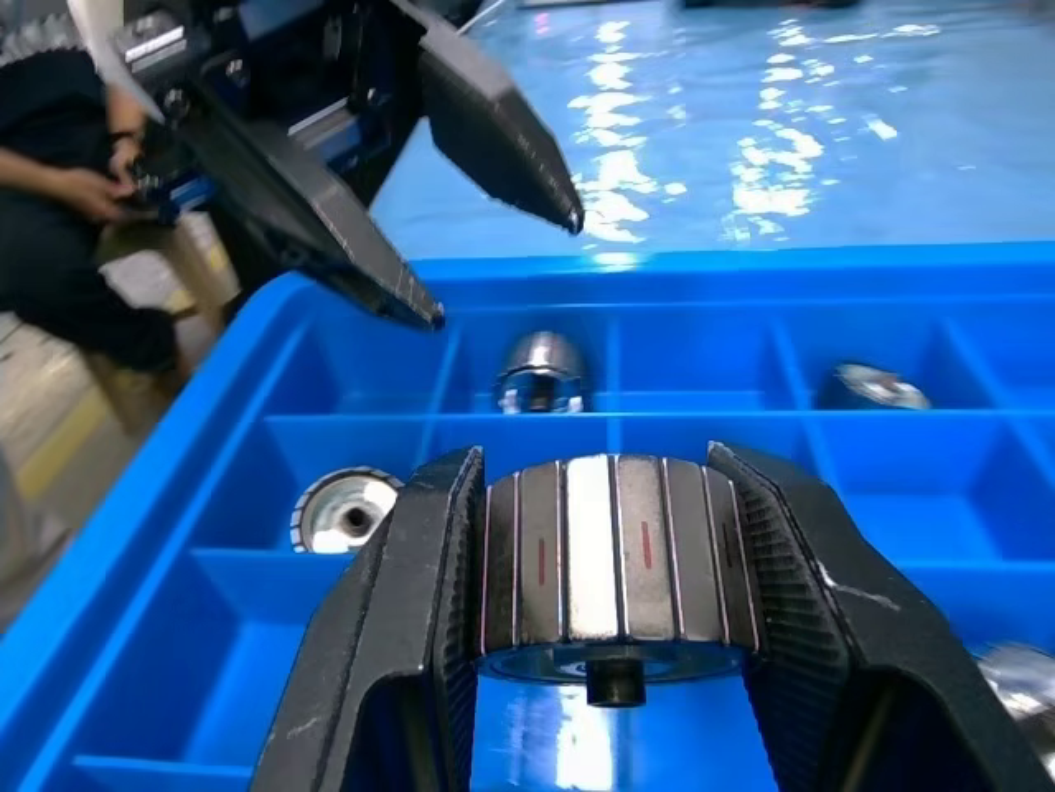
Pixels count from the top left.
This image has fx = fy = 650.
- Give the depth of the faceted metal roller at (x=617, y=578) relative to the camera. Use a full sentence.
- From where the picture was taken, the faceted metal roller at (x=617, y=578) is about 70 mm away.
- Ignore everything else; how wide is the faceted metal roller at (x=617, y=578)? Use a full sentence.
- To grasp the faceted metal roller at (x=617, y=578), the gripper must open about 33 mm.
